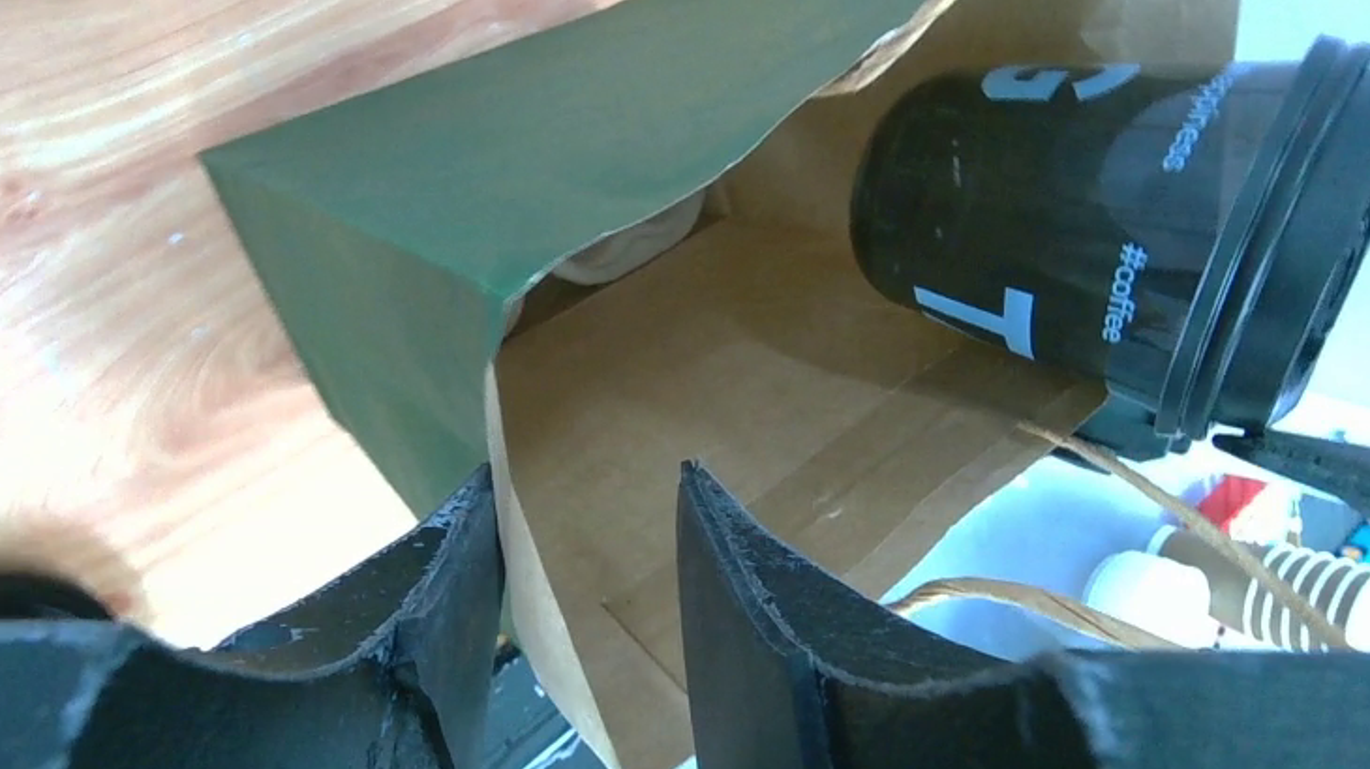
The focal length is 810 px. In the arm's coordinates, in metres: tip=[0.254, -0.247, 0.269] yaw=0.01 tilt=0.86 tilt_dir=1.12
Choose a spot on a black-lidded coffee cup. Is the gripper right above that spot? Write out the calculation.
Black-lidded coffee cup: pixel (1113, 214)
Spot straight below the gripper: (340, 345)
Offset right in the picture ≈ 0.115 m
Offset up in the picture ≈ 0.052 m
Picture right, in the arm's axes = (cos(yaw), sin(yaw)) = (cos(0.01), sin(0.01)) = (1.000, 0.010)
Picture up, in the arm's axes = (-sin(yaw), cos(yaw)) = (-0.010, 1.000)
Move = offset right × picture right + offset up × picture up = 0.115 × (1.000, 0.010) + 0.052 × (-0.010, 1.000) = (0.114, 0.053) m
New position = tip + move = (0.254, -0.247) + (0.114, 0.053) = (0.368, -0.194) m
Length of the move = √(0.114² + 0.053²) = 0.126 m
Lined up (within 0.02 m)? 0.126 ≥ 0.02, so no
